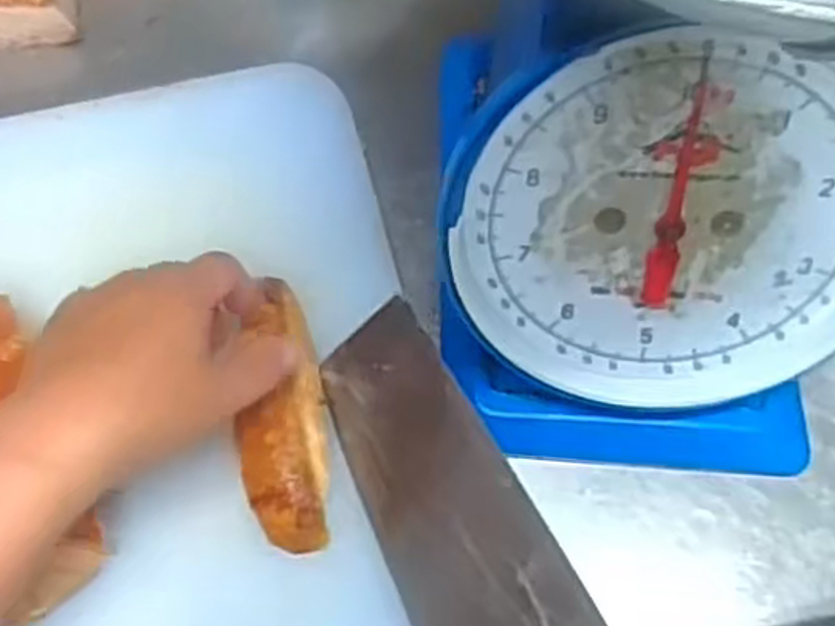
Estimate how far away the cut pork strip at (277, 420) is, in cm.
49.1
